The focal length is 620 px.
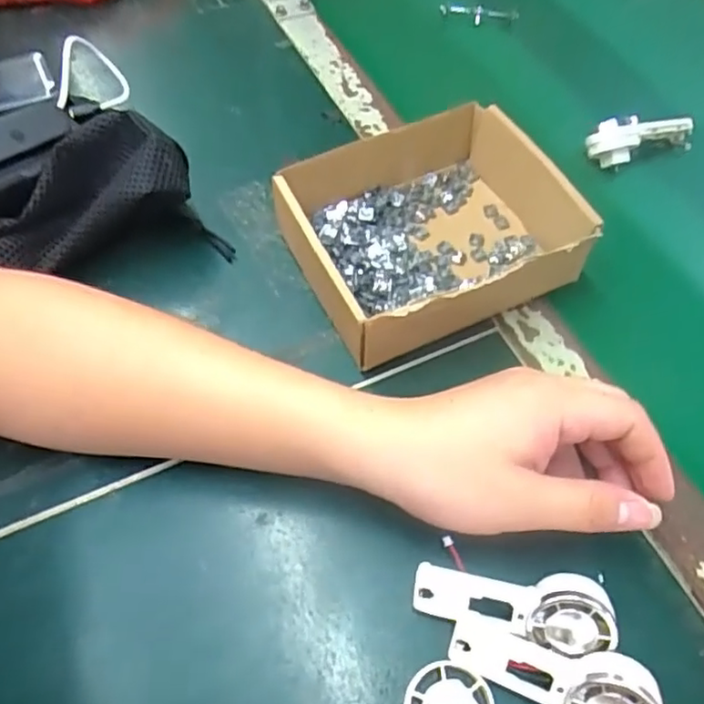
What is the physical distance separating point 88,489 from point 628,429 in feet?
0.94

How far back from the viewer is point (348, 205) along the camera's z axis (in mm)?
449

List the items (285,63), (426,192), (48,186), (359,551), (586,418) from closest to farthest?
1. (586,418)
2. (359,551)
3. (48,186)
4. (426,192)
5. (285,63)

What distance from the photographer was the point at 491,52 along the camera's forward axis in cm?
65.4

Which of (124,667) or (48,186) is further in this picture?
(48,186)

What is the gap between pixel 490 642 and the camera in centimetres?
28.8

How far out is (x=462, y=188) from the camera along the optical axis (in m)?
0.47

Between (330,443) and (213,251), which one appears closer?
(330,443)

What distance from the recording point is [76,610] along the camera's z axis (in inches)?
12.26

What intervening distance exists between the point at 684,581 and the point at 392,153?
1.057 feet

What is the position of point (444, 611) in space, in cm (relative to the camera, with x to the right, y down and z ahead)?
(4.6, 12.8, 29.8)

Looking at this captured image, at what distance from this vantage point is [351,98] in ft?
1.76

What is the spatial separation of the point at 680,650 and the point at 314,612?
0.603 feet

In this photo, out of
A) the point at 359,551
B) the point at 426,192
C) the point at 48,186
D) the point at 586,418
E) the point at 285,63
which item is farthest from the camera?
the point at 285,63

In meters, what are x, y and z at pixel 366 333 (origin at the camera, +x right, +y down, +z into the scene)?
(0.008, -0.010, 0.349)

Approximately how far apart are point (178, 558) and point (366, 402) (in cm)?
13.1

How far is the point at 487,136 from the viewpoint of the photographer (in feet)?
1.47

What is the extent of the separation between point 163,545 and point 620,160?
0.43 metres

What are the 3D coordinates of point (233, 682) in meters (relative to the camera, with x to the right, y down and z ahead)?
(-0.057, 0.160, 0.294)

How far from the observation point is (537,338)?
403mm

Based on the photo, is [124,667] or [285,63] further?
[285,63]

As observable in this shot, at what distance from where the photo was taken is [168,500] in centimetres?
34.3

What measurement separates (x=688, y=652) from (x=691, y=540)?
0.189 ft
